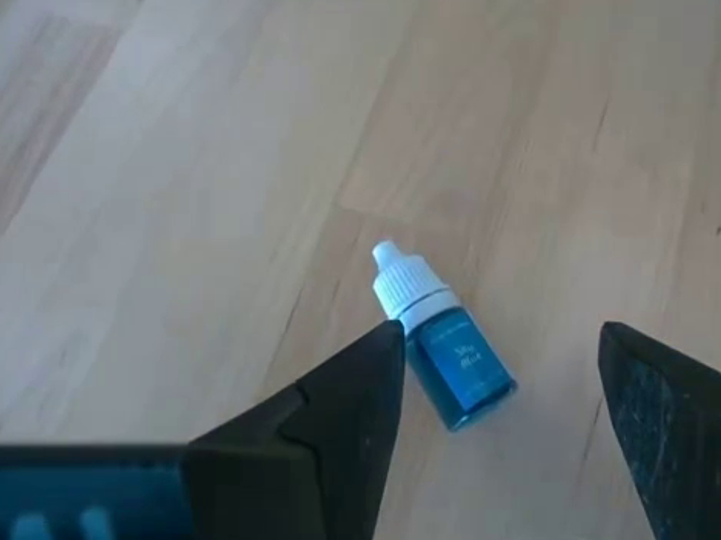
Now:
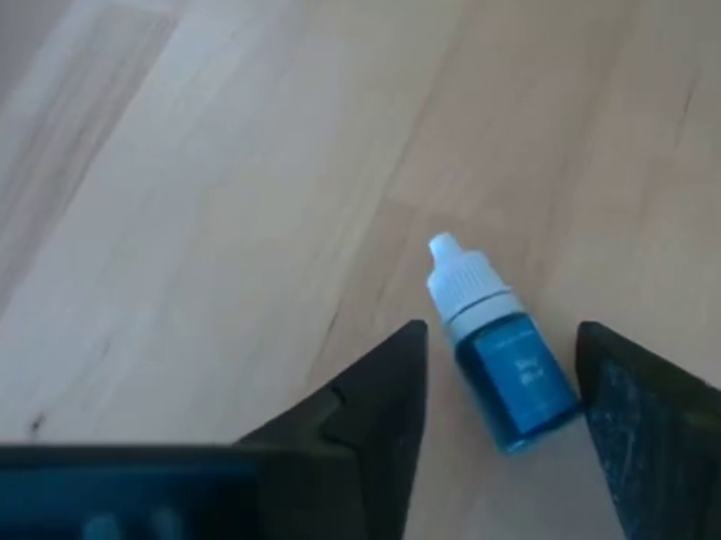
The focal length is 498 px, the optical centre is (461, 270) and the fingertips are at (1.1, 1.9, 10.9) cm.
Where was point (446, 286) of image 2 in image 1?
[391, 287]
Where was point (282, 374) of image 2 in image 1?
[238, 375]
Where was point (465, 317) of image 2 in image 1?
[410, 314]
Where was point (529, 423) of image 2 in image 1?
[470, 402]
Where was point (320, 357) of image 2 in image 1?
[276, 357]
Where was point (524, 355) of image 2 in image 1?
[463, 343]
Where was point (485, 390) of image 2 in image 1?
[430, 376]
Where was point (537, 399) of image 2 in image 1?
[475, 379]
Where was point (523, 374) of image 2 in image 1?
[462, 359]
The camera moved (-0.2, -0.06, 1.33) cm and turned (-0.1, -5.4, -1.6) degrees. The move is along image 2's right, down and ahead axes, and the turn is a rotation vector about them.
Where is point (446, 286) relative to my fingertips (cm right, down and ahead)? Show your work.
Same point in image 1: (391, 287)
Lens distortion: small
With the camera's turn undone = (391, 287) rotated by (0.1, 5.4, 1.6) degrees = (438, 285)
Parallax in x = 438 - 446 = -8 px, too small to triangulate
Depth by eye ≈ 10.7 cm
Right of the camera = (x - centre x) * depth / focal length = (446 - 461) * 10.7 / 498 = -0.3 cm
Down from the camera = (y - centre y) * depth / focal length = (286 - 270) * 10.7 / 498 = 0.3 cm
From the fingertips = (right, down, depth) - fingertips = (-0.3, 0.3, 10.7) - (1.1, 1.9, 10.9) = (-1.4, -1.6, -0.2) cm
Is that point where the fingertips would close? maybe
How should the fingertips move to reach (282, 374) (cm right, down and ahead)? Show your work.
Same point in image 1: (238, 375)
Lens distortion: small
With the camera's turn undone = (238, 375) rotated by (0.1, 5.4, 1.6) degrees = (290, 365)
Parallax in y = 365 - 374 = -9 px, too small to triangulate
Depth by eye ≈ 12.1 cm
Right of the camera = (x - centre x) * depth / focal length = (282 - 461) * 12.1 / 498 = -4.3 cm
Down from the camera = (y - centre y) * depth / focal length = (374 - 270) * 12.1 / 498 = 2.5 cm
From the fingertips = (right, down, depth) - fingertips = (-4.3, 2.5, 12.1) - (1.1, 1.9, 10.9) = (-5.4, 0.6, 1.2) cm
Is that point where the fingertips would close? no
